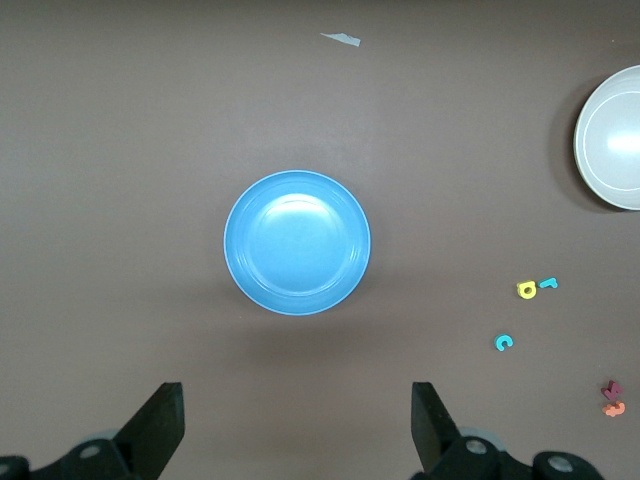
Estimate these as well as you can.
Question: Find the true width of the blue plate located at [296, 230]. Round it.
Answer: It measures about 20 centimeters.

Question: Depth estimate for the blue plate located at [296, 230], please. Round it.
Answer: It's roughly 54 centimeters from the lens.

